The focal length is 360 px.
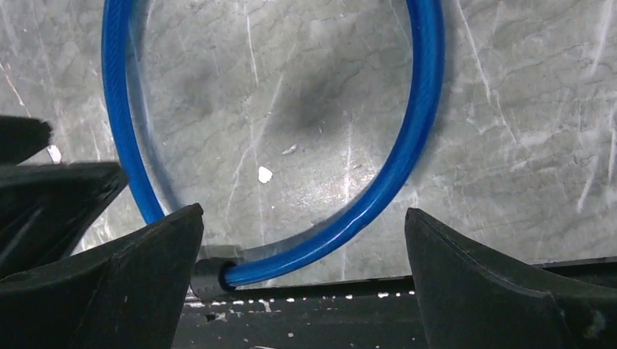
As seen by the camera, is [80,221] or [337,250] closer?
[80,221]

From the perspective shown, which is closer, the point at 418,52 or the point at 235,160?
the point at 418,52

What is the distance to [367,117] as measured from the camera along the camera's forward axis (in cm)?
16.4

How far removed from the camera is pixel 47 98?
0.245 m

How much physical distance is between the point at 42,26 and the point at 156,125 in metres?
0.097

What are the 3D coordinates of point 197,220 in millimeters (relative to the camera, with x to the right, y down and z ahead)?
(-45, 18, 145)

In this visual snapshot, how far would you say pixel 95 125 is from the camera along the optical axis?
23.7 cm

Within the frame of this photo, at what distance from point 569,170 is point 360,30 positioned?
10.2 centimetres

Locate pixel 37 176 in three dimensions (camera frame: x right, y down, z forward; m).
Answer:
(-0.099, 0.001, 0.132)

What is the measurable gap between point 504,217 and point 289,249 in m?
0.115

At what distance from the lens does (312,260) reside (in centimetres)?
19.7

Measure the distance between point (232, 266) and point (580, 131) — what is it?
0.632 feet

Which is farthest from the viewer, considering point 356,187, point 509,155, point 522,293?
point 356,187

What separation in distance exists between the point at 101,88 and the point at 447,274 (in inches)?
8.74

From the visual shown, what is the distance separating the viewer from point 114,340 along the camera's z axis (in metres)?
0.088

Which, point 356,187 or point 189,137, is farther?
point 189,137

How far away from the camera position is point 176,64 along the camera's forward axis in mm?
194

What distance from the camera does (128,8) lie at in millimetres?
188

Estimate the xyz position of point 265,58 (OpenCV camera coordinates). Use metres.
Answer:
(-0.020, -0.056, 0.172)

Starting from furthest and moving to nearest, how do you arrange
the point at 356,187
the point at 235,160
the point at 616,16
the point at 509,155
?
the point at 235,160 > the point at 356,187 > the point at 509,155 > the point at 616,16

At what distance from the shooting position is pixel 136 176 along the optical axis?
0.218 meters

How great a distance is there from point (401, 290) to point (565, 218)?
85mm

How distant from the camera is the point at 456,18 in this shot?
0.445ft
